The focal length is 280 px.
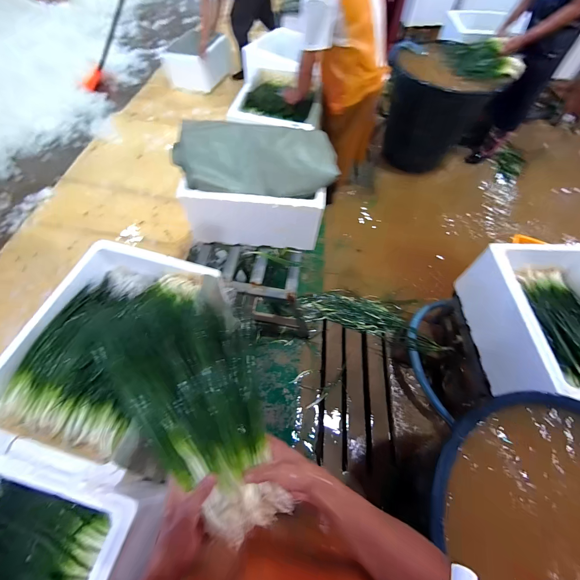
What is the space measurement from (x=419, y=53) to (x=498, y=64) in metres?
0.546

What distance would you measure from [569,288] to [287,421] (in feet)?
4.505

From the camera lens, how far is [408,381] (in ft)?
4.944

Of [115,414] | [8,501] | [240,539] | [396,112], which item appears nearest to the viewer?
[240,539]

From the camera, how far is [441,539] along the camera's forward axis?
64.3 centimetres

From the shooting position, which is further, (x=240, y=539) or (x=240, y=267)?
(x=240, y=267)

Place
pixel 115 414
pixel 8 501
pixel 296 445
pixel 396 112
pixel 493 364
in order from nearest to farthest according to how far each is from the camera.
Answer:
pixel 115 414 < pixel 8 501 < pixel 493 364 < pixel 296 445 < pixel 396 112

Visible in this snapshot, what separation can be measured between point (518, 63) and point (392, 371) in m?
2.243

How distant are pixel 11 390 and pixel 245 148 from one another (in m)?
1.061

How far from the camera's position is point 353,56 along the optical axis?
1.311 metres

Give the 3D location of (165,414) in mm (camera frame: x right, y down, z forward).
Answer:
(-209, 209, 464)

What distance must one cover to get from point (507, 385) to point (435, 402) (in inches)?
14.44

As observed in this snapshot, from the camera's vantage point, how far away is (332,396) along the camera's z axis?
145.4 centimetres

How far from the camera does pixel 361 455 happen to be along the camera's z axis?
4.278 feet

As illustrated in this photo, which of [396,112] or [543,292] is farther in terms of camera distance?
[396,112]

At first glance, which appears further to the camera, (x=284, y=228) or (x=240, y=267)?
(x=240, y=267)

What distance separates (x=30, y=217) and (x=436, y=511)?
108.25 inches

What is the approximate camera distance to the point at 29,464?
2.069 feet

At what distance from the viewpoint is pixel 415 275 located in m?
1.783

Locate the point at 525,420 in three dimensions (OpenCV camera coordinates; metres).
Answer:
(0.680, 0.379, 0.799)

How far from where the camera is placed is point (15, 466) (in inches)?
24.64

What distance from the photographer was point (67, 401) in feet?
2.372

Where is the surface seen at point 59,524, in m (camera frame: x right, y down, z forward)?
(-0.690, 0.700, 0.824)
